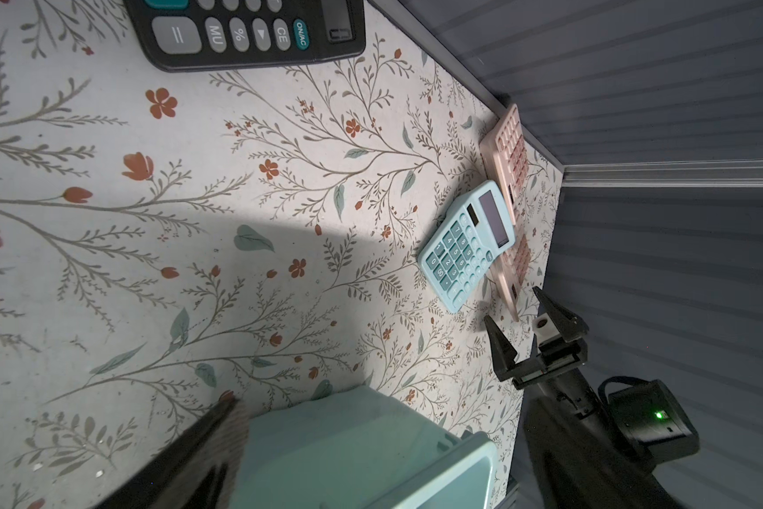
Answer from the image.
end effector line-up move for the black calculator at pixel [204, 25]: left by 4.2in, then up by 4.6in
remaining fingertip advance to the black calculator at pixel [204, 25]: 6.1in
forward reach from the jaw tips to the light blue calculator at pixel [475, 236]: 11.9in
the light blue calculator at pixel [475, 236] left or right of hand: right
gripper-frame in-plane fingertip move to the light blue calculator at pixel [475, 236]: right by 5.0in, then down by 3.4in
